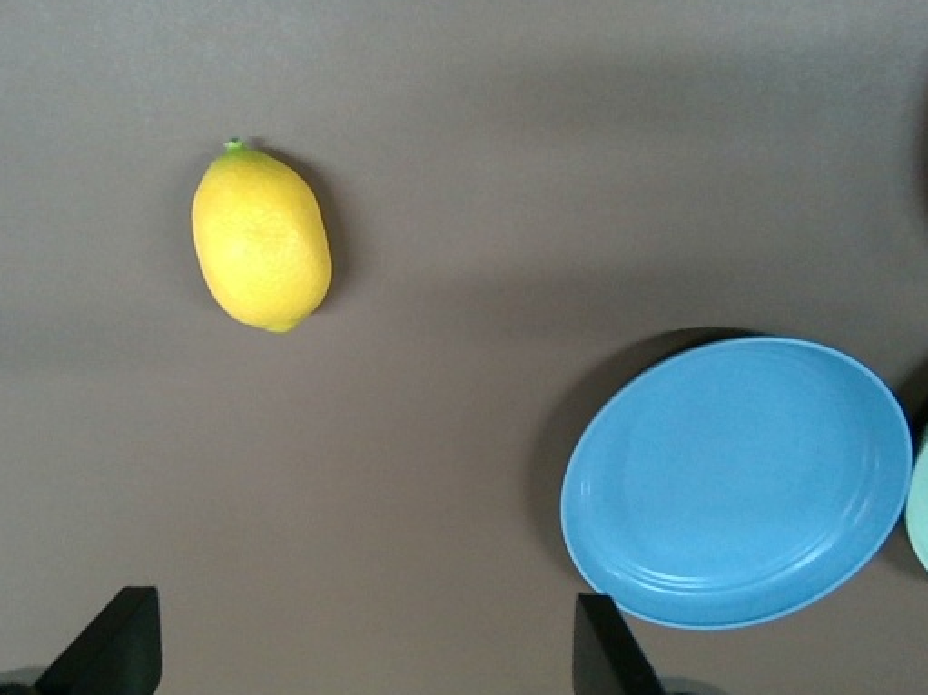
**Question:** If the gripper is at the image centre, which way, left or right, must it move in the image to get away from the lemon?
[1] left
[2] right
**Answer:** [2] right

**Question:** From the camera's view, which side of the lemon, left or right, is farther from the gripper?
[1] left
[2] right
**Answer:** [1] left

